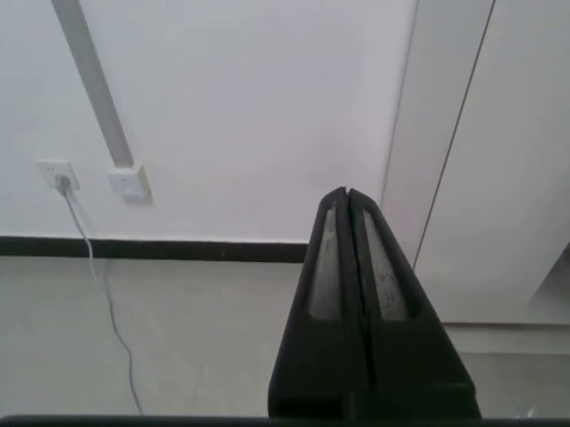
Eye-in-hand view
- the spot at (76, 43) or the spot at (116, 193) farther away: the spot at (116, 193)
- the spot at (491, 21) depth estimate: 34.2 centimetres
- excess range of the spot at (114, 128) relative to the spot at (510, 278): 12.1 centimetres
